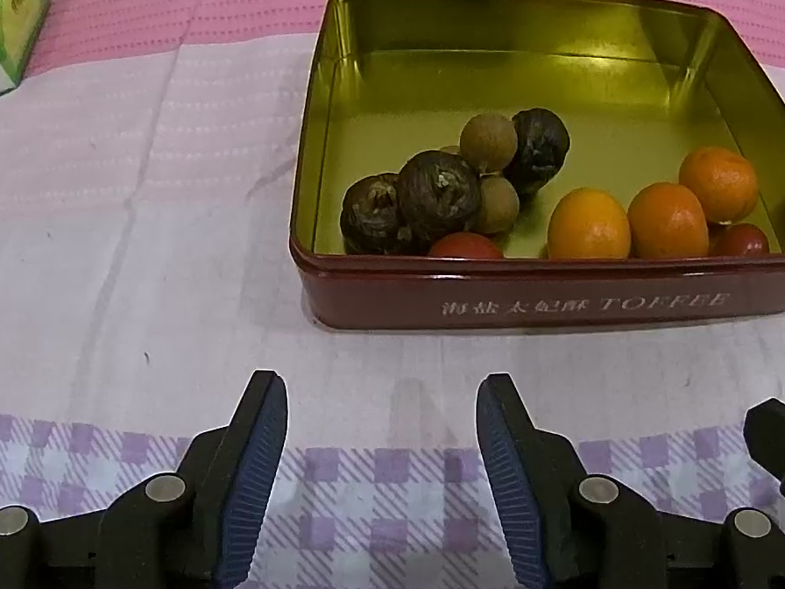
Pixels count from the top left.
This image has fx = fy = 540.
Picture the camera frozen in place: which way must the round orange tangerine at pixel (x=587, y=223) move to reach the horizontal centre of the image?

left

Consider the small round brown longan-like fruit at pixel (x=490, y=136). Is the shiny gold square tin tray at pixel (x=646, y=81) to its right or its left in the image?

right

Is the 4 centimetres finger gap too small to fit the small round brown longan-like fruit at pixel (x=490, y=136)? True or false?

false

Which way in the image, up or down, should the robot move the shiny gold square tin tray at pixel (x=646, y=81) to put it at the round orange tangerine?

down

